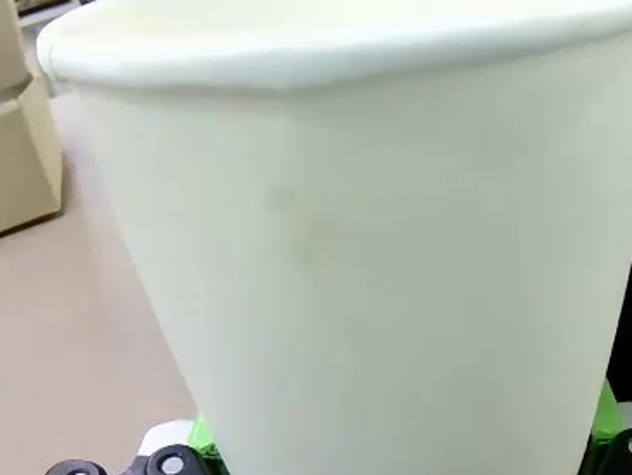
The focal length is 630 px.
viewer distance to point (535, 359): 7.1 cm
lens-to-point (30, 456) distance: 24.9 cm
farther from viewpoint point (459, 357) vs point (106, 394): point (106, 394)
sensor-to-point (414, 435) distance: 7.3 cm
